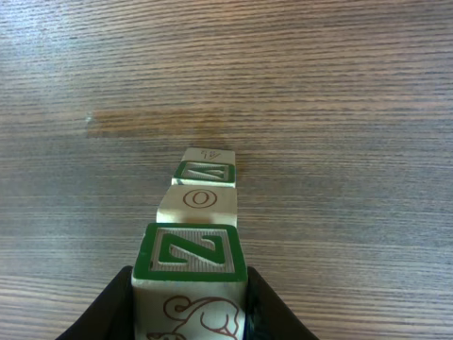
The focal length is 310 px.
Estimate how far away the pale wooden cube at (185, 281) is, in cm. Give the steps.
True size ≈ 3.0 cm
Opposite edges: (131, 281), (246, 281)
Size in the image = 246 − 131 = 115 px
Distance = focal length × true size / size in the image = 310 × 3.0 / 115 = 8.1 cm
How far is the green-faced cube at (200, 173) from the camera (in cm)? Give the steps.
True size ≈ 2.9 cm
Opposite edges: (176, 172), (235, 175)
Size in the image = √((235 − 176)² + (175 − 172)²) = 59 px
Distance = focal length × true size / size in the image = 310 × 2.9 / 59 = 15.2 cm
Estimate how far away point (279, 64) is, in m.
0.18
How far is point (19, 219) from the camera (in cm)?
24.0
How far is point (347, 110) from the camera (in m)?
0.18
